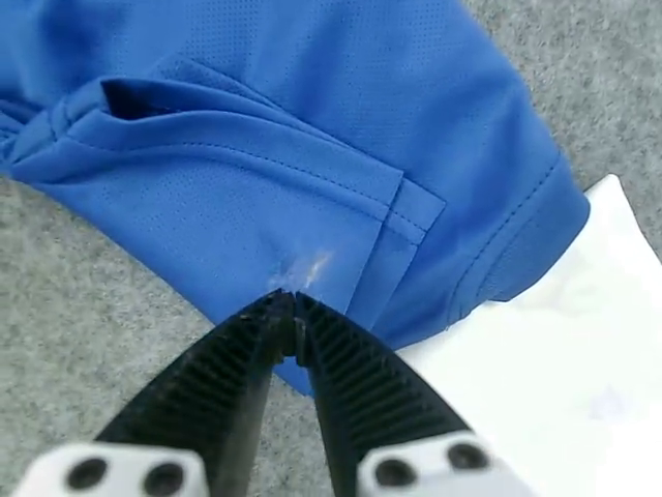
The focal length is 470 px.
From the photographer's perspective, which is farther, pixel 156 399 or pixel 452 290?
pixel 452 290

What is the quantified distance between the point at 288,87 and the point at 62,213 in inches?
3.68

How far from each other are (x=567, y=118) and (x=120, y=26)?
0.526 ft

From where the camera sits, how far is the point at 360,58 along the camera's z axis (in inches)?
5.87

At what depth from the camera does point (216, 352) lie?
4.14 inches

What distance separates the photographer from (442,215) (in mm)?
153

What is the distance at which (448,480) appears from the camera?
2.86 inches

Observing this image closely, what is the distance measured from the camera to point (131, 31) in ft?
0.484

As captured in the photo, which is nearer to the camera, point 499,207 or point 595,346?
point 499,207

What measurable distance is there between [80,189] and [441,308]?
0.124 meters

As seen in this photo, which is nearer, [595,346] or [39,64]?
[39,64]

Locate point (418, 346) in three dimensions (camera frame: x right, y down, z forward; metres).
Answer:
(0.037, 0.041, 0.185)

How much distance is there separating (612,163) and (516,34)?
0.066 metres

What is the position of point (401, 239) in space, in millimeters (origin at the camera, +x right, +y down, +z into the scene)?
(25, -1, 155)

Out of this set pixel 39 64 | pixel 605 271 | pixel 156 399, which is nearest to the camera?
pixel 156 399

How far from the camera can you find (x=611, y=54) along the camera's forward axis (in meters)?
0.174

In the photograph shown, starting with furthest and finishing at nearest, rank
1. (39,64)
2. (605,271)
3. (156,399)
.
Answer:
(605,271)
(39,64)
(156,399)

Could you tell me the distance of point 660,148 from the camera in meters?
0.188

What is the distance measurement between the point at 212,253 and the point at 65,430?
0.110 meters

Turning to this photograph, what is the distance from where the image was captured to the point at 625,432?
211 millimetres

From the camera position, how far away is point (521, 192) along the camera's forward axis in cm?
14.7

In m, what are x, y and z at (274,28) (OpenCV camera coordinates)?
(-0.016, -0.066, 0.147)
